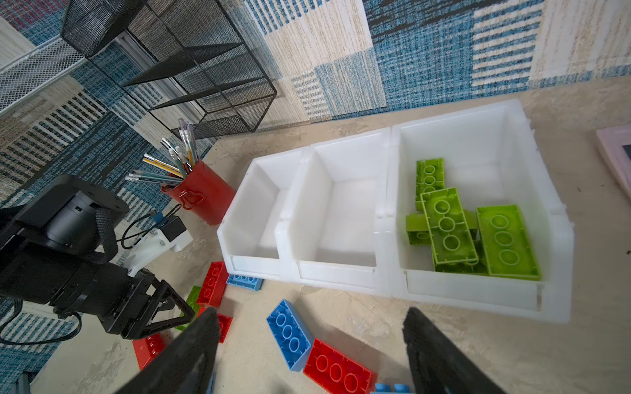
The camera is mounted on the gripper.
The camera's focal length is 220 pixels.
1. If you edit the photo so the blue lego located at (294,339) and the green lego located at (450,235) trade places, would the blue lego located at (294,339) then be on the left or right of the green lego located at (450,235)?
right
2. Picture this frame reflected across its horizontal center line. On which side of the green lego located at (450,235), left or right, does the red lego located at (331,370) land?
left
